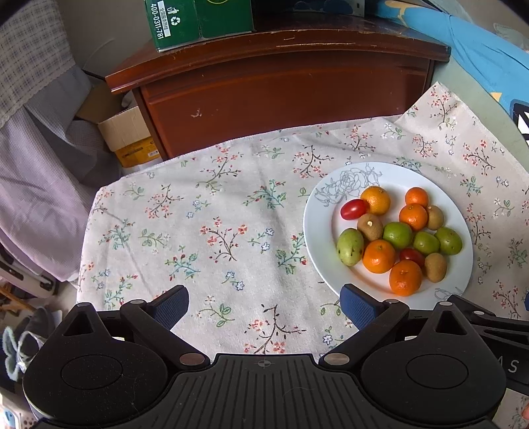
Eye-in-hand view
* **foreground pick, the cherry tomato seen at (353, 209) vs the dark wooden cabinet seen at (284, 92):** cherry tomato
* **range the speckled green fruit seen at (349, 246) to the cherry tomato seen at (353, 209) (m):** 0.05
